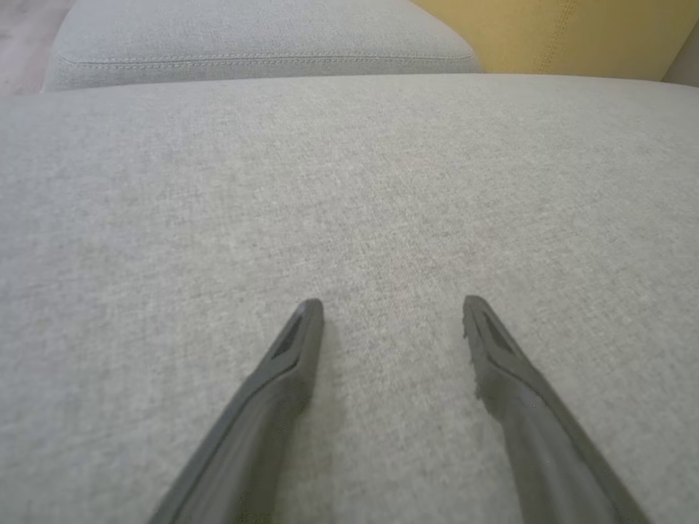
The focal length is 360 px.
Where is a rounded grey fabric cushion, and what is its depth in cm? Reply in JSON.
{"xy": [130, 41], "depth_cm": 35.0}
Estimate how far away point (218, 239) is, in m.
0.121
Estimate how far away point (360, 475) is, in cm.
8.1
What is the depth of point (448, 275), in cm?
12.2
